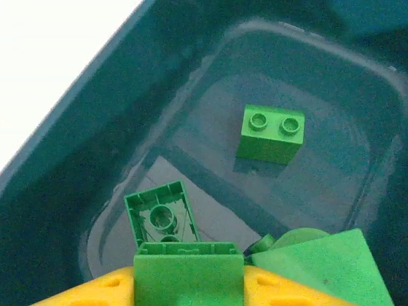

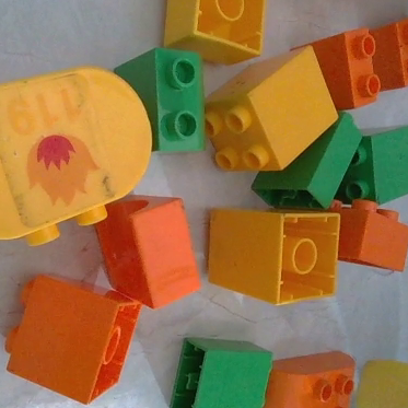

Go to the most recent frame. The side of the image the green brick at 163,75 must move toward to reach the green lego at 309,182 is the right.
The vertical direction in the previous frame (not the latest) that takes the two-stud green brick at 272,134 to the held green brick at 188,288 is down.
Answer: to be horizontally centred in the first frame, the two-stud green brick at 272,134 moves left.
